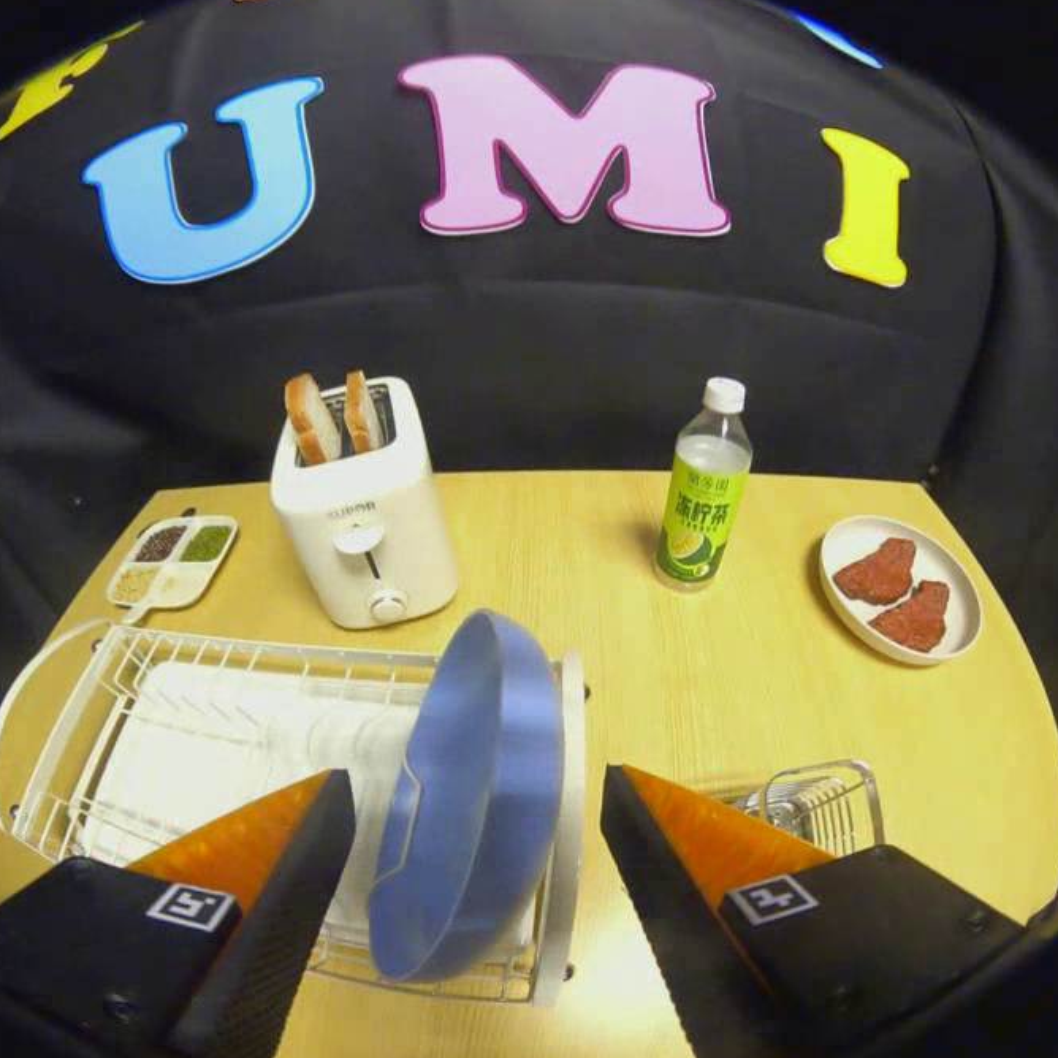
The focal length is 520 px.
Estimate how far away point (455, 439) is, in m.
0.651
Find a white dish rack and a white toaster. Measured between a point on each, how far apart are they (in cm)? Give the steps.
White dish rack: at (206, 719), depth: about 38.2 cm
White toaster: at (361, 509), depth: about 35.3 cm
Gap in the image plane: about 24.7 cm
Depth gap = 38.2 - 35.3 = 2.9 cm
Distance = sqrt(gap in the image plane^2 + depth gap^2) = sqrt(24.7^2 + 2.9^2) = 24.9 cm
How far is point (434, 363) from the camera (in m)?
0.568
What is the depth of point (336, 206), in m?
0.401
